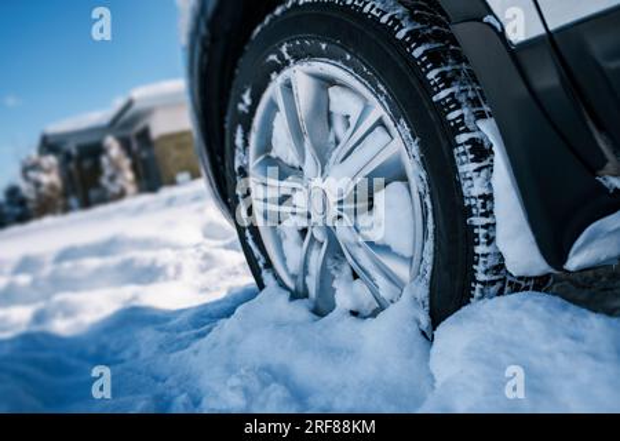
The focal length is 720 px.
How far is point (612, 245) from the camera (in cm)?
98.8
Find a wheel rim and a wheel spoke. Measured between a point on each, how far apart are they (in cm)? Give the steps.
Wheel rim: pixel (334, 190), depth ≈ 121.9 cm
Wheel spoke: pixel (291, 119), depth ≈ 129.7 cm
Difference in the image plane ≈ 15.2 cm
Depth difference = 129.7 − 121.9 = 7.8 cm
Total distance = √(difference in the image plane² + depth difference²) = √(15.2² + 7.8²) = 17.1 cm
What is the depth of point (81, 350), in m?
1.50
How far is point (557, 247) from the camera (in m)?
0.97
